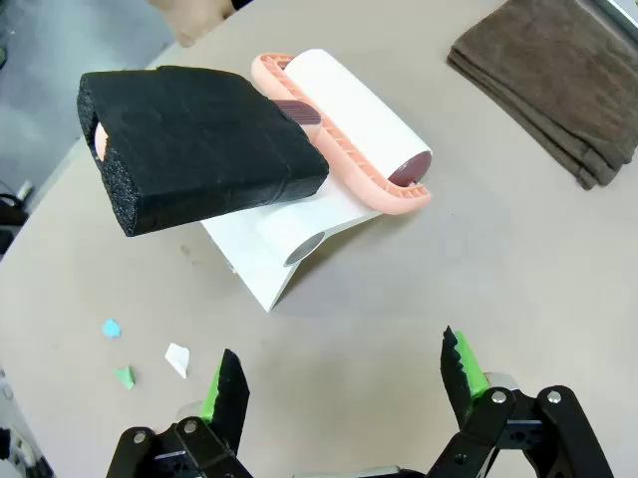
Question: Answer this for the image: pixel (502, 413) closer to the camera than pixel (232, 196)? (Y/N)
Answer: Y

Question: Is it the black foam handle near (199, 140) or pixel (482, 261) that's farther from the camera?
Answer: pixel (482, 261)

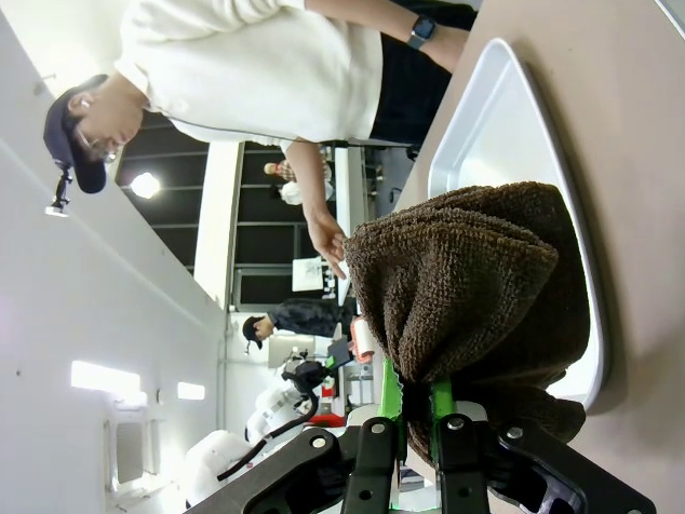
Question: Answer this for the image: the folded brown cloth near (473, 288) closer to the camera than pixel (628, 43)? (Y/N)
Answer: Y

Question: Is it pixel (461, 334) or pixel (156, 138) that's farther from the camera?
Answer: pixel (156, 138)

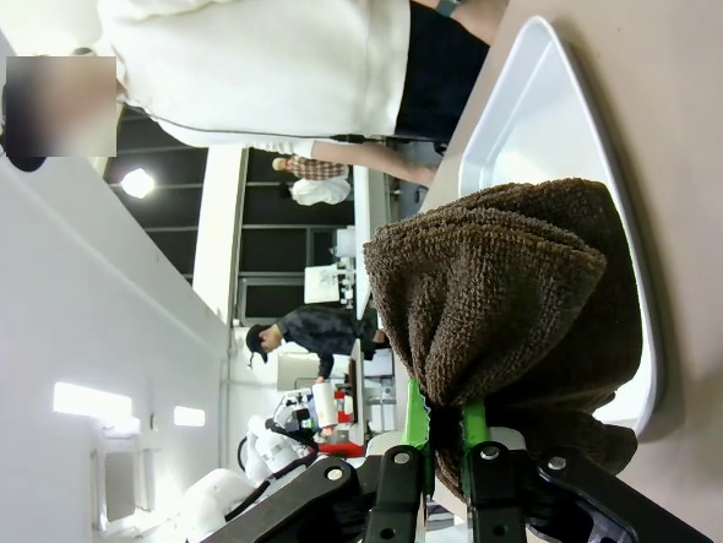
Question: Answer this for the image: pixel (455, 362) closer to the camera than pixel (91, 345)? (Y/N)
Answer: Y

Question: Is it pixel (22, 182) or the folded brown cloth near (509, 287) that's farther from the camera?
Answer: pixel (22, 182)

